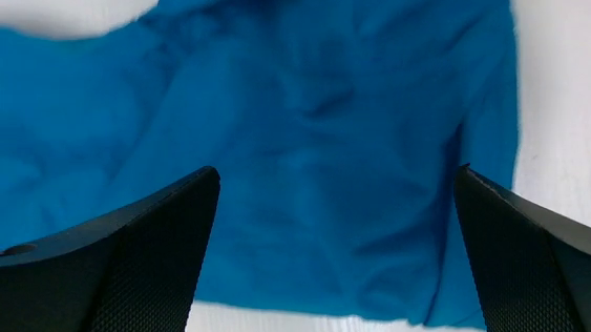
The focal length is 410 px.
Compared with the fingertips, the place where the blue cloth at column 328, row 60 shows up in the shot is higher.
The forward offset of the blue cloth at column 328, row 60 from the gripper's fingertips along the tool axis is 3.4 inches.
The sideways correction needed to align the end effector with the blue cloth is 0.1 inches left.
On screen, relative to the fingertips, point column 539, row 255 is lower.
